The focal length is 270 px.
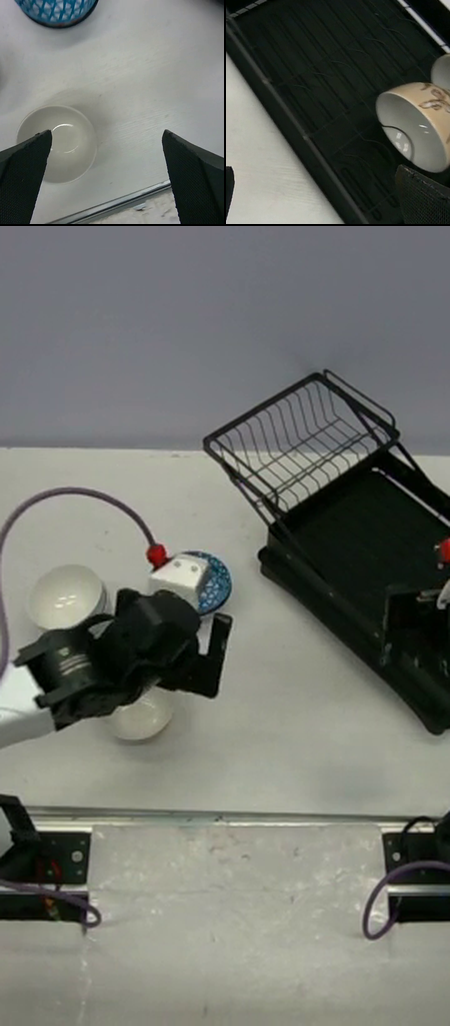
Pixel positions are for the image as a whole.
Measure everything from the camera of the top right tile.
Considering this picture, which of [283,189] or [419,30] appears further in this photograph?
[419,30]

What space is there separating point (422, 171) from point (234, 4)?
0.380 m

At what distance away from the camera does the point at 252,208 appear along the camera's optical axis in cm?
38.1

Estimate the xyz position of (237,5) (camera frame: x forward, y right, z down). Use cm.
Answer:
(42.9, -15.9, -16.8)

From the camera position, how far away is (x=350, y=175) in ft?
1.263

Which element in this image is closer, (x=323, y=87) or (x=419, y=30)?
(x=323, y=87)

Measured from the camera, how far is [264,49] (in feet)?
1.448

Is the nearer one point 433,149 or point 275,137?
point 433,149

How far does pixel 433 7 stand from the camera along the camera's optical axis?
1.437ft

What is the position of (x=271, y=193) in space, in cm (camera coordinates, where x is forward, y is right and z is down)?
(39.2, -10.0, 12.1)

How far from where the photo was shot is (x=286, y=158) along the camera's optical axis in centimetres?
41.4

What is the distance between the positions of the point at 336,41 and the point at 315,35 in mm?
36

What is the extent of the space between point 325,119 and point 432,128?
0.168 meters

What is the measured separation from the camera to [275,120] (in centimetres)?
39.6

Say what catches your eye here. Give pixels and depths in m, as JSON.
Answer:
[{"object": "black dish rack", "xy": [318, 46], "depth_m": 0.454}]

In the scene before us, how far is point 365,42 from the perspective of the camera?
467mm

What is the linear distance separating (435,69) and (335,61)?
0.493ft

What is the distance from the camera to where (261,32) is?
451mm
